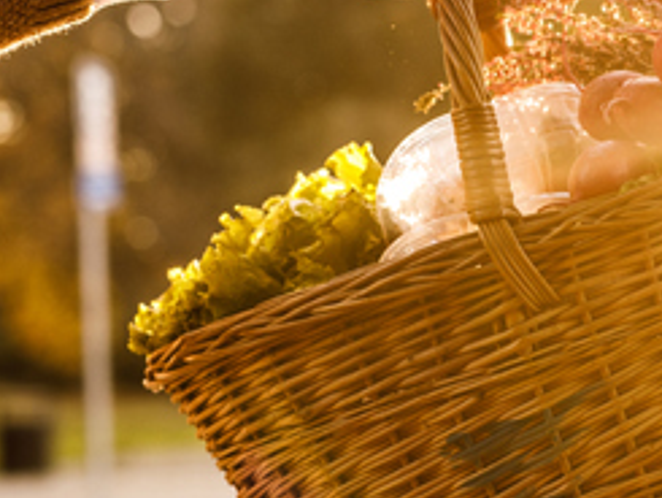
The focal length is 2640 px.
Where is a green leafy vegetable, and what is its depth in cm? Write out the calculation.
Position in the image: (274, 250)
Opposite edges: (131, 339), (382, 174)
Size in pixels = sqrt((382 - 131)^2 + (339 - 174)^2) = 300 px
Real size: about 14.1 cm
Distance = focal length * real size / size in pixels = 2640 * 14.1 / 300 = 124.1 cm
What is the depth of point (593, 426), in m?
1.18
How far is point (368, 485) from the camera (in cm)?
118.8
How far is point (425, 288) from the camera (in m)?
1.15
